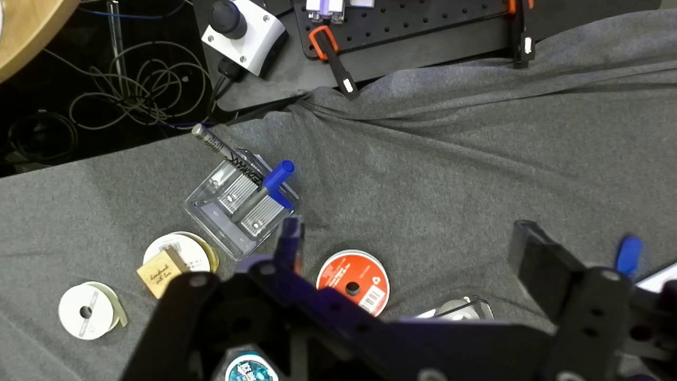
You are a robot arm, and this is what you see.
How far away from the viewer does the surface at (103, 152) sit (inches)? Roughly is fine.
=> 58 in
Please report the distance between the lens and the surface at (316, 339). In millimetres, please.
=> 92 mm
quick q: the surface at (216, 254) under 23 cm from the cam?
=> no
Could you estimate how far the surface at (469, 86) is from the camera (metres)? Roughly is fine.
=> 0.50 m
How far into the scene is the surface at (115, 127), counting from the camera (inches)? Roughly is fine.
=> 58 in
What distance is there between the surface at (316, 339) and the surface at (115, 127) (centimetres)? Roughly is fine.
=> 164 cm
